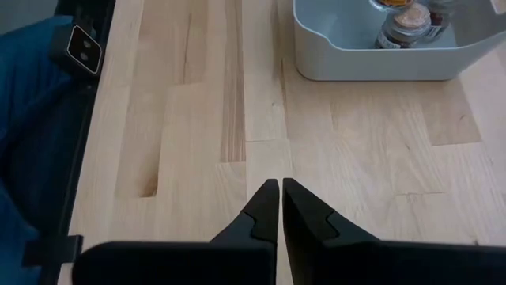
Checking the grey bin against the jar seen at (406, 26), the farther from the camera turns out to be the grey bin.
The width across the jar seen at (406, 26) works out to 3.5cm.
The segment joining the grey bin seen at (337, 24) and the jar seen at (406, 26) has a length of 9.6cm.
